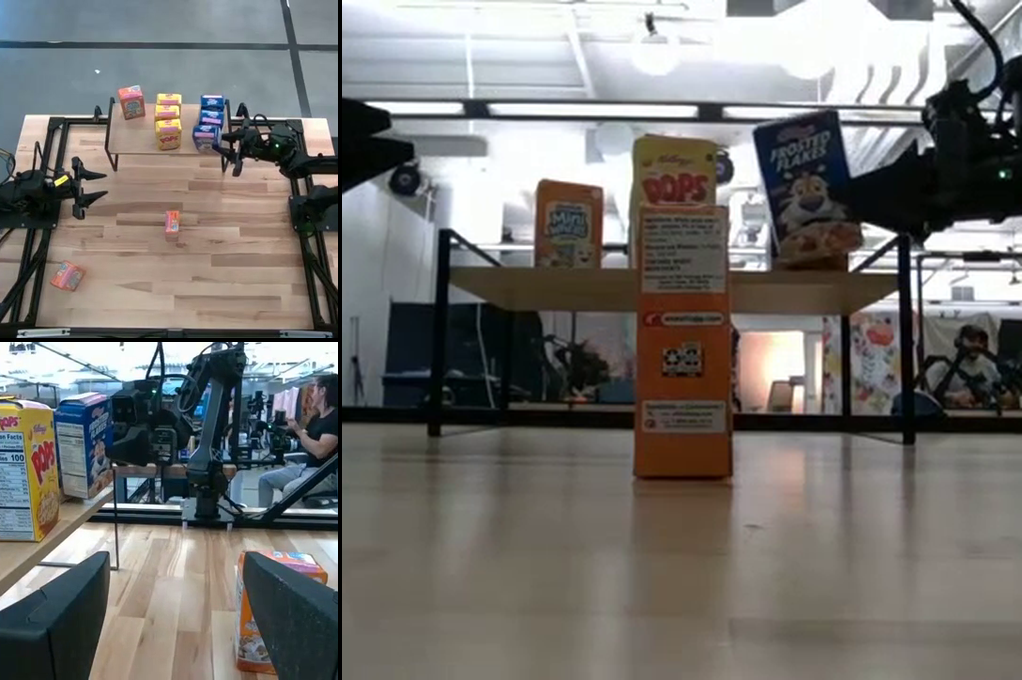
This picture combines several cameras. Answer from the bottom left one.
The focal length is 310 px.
Prompt: Where along the depth axis is the point at <177, 429>, counting from the camera, in inches? Format: JSON
Response: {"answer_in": 23.2}

Prompt: Where along the depth axis is the yellow boxes seen at <20, 469>, counting from the camera, in inches? Format: JSON
Response: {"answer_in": 10.0}

Prompt: Where along the depth axis is the point at <199, 613>, counting from the camera, in inches? Format: JSON
Response: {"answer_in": 16.7}

